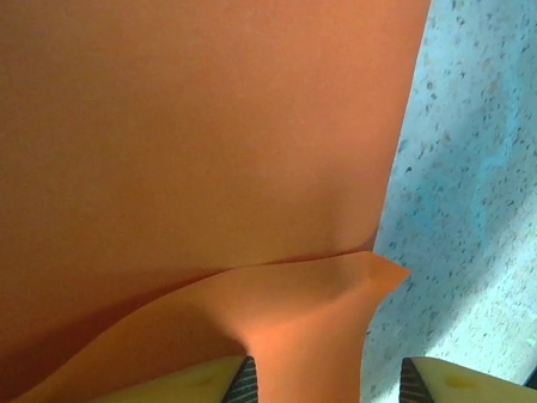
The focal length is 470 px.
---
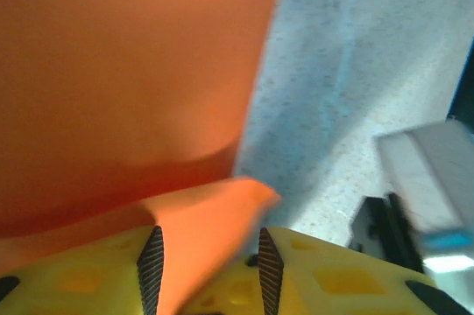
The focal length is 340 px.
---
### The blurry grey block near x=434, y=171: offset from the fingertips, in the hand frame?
The three-part move needed to put the fingertips on the blurry grey block near x=434, y=171 is 5.7 centimetres right, 2.1 centimetres up and 0.4 centimetres forward.

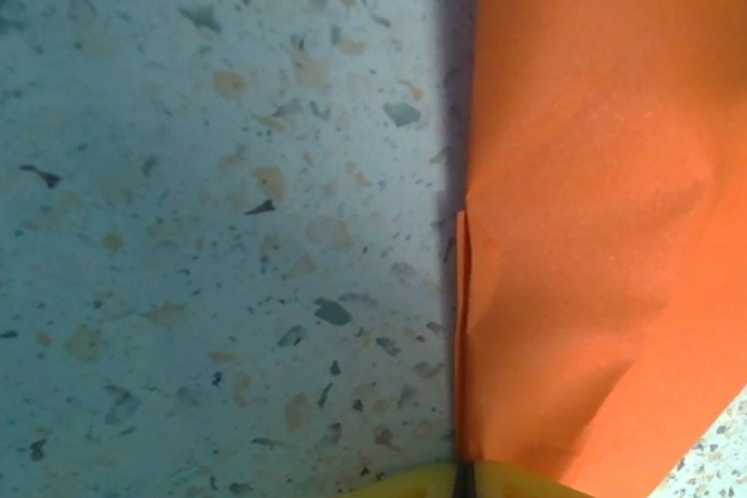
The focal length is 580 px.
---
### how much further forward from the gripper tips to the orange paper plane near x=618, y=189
The approach-axis offset between the TCP and the orange paper plane near x=618, y=189 is 1.2 centimetres.

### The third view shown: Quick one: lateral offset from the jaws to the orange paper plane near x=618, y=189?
Centering the tool tip on the orange paper plane near x=618, y=189 calls for a sideways translation of 2.2 centimetres right.

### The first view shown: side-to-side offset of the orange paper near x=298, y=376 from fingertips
The lateral shift required before the jaws line up with the orange paper near x=298, y=376 is 0.7 centimetres left.

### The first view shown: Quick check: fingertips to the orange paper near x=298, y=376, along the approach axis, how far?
In the gripper's forward direction, the gap from the tips to the orange paper near x=298, y=376 measures 1.2 centimetres.

